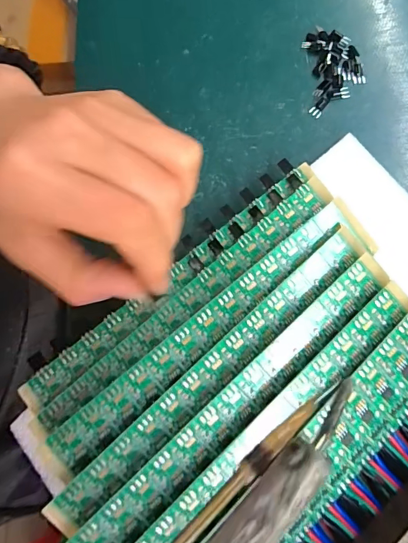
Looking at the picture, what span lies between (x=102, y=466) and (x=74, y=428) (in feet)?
0.063

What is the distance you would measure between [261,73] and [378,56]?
6.9cm

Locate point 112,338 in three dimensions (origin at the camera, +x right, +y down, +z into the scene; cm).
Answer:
(-4.0, 2.6, 21.6)

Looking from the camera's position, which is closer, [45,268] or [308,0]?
[45,268]

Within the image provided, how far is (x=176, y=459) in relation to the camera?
0.649ft

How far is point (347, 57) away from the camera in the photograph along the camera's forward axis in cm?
20.1

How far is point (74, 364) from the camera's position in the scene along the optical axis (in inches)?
8.61

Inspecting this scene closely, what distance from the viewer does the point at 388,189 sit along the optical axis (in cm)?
19.3

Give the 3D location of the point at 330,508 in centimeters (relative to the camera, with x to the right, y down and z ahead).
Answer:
(5.4, 9.1, 19.4)

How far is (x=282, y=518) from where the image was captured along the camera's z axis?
131mm

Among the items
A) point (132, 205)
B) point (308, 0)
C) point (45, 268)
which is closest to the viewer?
point (132, 205)

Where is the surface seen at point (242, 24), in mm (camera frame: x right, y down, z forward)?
(21, -144, 212)

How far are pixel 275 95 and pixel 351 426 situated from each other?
0.162m

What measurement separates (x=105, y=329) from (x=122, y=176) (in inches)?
3.34

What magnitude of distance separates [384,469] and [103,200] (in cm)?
15.8

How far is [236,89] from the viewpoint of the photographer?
0.215 meters

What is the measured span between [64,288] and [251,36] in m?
0.163

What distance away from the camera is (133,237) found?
15.8 cm

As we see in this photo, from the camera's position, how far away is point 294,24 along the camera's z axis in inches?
8.17

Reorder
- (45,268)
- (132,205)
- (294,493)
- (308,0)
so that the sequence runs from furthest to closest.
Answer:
(308,0)
(45,268)
(132,205)
(294,493)

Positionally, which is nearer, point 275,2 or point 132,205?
point 132,205

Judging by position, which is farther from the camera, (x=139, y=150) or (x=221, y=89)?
(x=221, y=89)

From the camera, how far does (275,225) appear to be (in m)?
0.196
